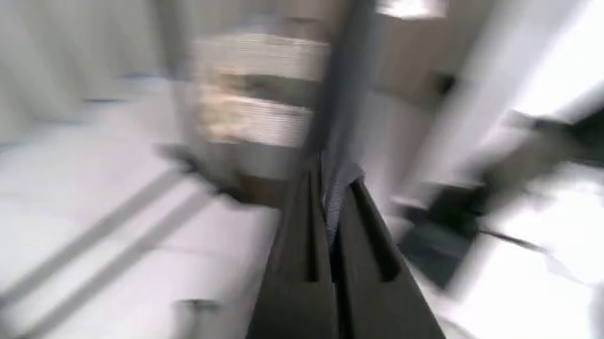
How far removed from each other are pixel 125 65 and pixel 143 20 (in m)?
0.217

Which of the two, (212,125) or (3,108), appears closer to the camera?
(212,125)

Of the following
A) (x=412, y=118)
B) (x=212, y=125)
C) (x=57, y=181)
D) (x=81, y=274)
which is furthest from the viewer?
(x=412, y=118)

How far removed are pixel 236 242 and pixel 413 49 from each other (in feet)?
3.379

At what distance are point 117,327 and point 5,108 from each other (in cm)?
83.4

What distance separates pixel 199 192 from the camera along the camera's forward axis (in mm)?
1259

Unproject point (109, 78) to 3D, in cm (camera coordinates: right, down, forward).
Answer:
(-75.4, -35.6, 141.3)

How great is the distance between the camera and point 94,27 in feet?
4.114

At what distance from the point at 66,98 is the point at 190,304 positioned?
2.940 ft

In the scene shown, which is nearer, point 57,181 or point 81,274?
point 81,274

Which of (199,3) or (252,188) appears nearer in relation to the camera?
(252,188)

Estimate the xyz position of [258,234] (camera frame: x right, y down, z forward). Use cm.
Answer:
(-14.1, 21.0, 117.5)

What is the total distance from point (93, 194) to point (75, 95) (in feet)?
1.323

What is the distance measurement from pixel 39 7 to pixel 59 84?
0.855ft

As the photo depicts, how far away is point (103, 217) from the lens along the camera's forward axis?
3.831 ft

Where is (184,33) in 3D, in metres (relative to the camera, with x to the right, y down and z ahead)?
(-0.516, -0.598, 1.602)

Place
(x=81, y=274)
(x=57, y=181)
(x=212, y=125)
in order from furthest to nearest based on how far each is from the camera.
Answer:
(x=57, y=181), (x=81, y=274), (x=212, y=125)

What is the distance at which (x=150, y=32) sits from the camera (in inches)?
57.19

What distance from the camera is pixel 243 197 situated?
1.232 m

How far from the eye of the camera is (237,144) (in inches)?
40.11

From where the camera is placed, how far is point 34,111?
1.295 metres

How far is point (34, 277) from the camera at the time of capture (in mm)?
1026

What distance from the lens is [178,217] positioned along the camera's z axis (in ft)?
3.913
